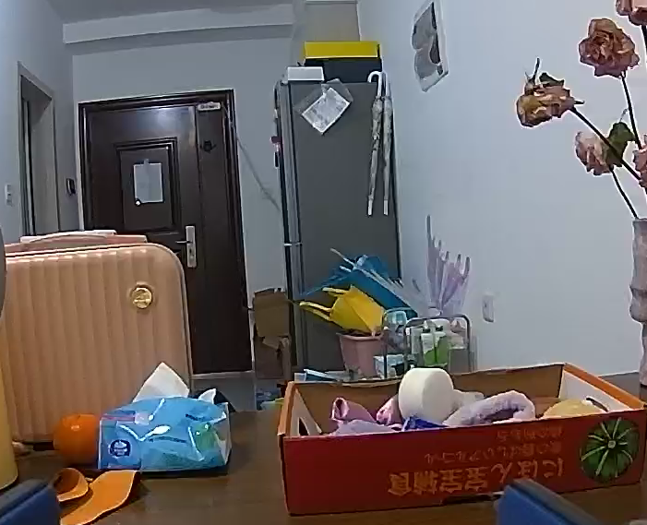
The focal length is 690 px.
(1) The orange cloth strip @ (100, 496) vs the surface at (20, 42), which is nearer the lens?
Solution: the orange cloth strip @ (100, 496)
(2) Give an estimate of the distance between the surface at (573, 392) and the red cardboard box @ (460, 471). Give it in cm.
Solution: about 25.3 centimetres
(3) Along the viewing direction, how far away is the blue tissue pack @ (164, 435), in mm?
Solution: about 671 millimetres
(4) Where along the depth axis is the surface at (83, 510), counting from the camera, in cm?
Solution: about 57.0 centimetres
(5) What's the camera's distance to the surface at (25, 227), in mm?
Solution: about 3732 millimetres
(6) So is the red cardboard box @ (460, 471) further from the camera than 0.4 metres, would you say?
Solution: yes
